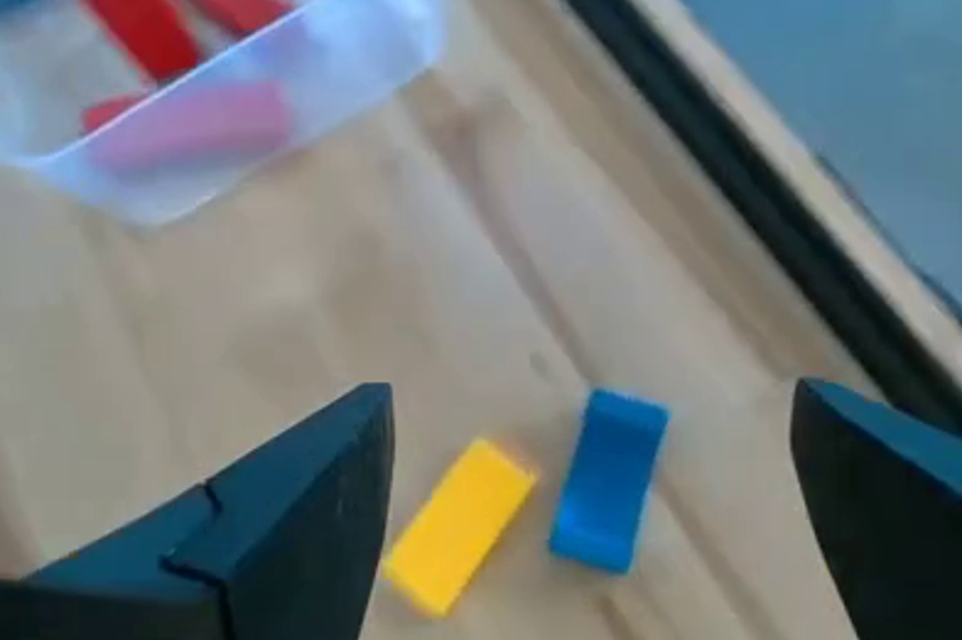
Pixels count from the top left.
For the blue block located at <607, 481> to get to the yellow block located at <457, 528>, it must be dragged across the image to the left.
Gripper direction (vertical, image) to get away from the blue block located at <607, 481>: up.
